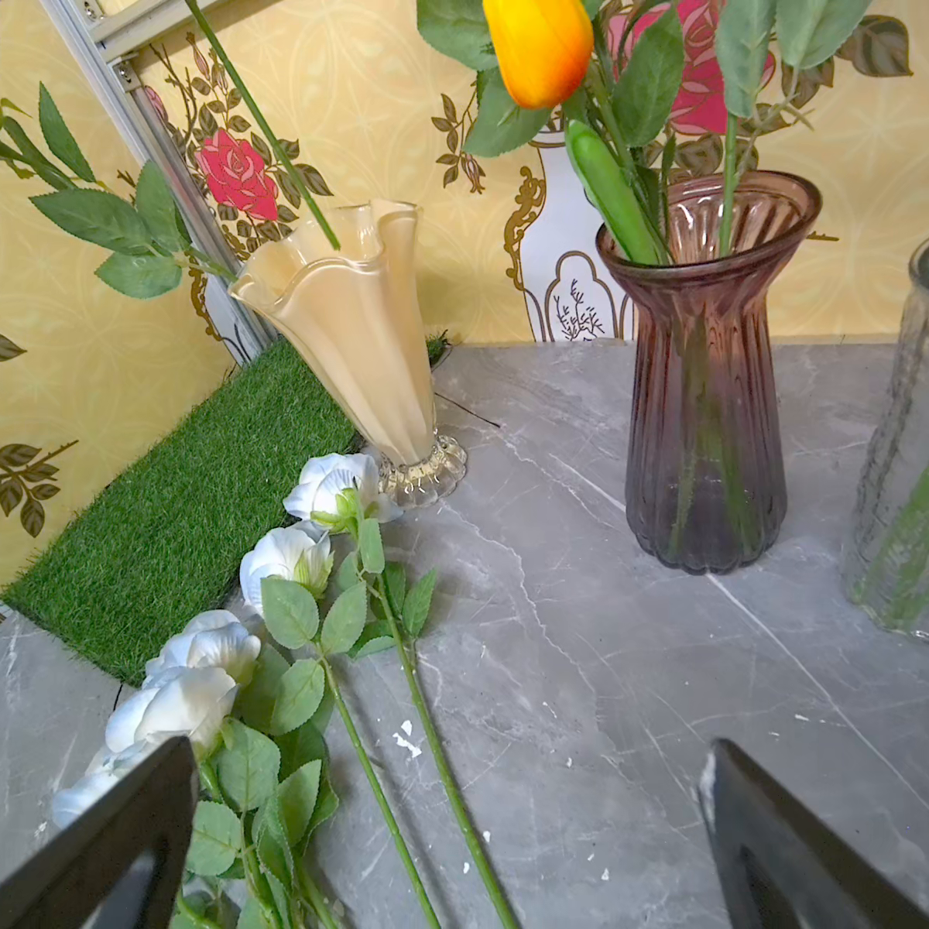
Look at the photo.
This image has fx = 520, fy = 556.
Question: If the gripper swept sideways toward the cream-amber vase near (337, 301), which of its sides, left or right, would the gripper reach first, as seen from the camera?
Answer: right

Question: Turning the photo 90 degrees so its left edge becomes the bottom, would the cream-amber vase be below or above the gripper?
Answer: below

